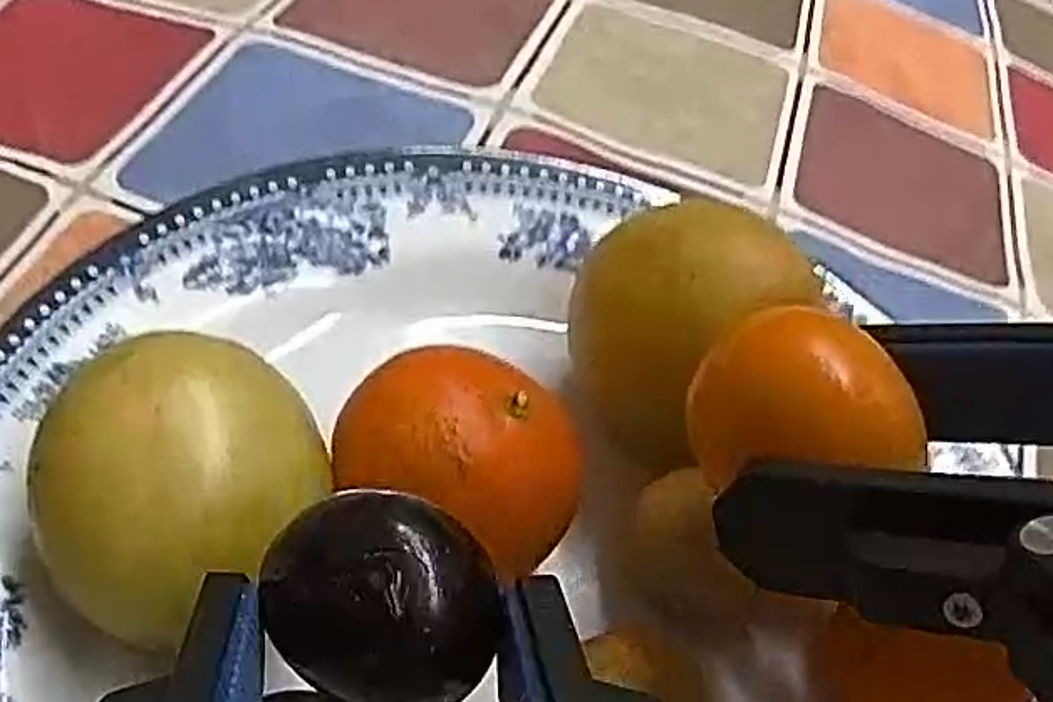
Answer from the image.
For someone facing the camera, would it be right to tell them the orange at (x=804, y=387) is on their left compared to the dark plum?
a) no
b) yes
b
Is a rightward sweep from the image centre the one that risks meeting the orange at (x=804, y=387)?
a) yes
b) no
a
